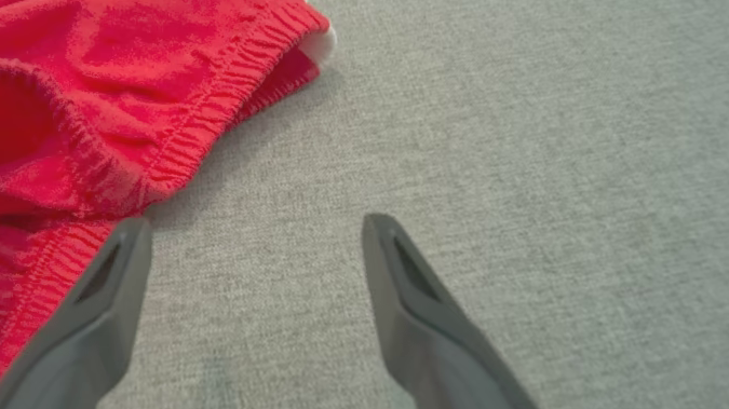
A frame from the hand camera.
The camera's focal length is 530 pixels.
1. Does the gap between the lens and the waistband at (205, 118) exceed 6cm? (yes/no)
Yes
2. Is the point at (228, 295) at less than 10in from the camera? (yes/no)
Yes
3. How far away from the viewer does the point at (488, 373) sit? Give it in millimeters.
78mm.
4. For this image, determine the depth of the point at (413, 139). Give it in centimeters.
Depth: 18.2cm.
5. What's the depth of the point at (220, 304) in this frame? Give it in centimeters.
I'd estimate 14.2cm.
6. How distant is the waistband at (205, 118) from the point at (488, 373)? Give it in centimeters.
Around 11.4cm.
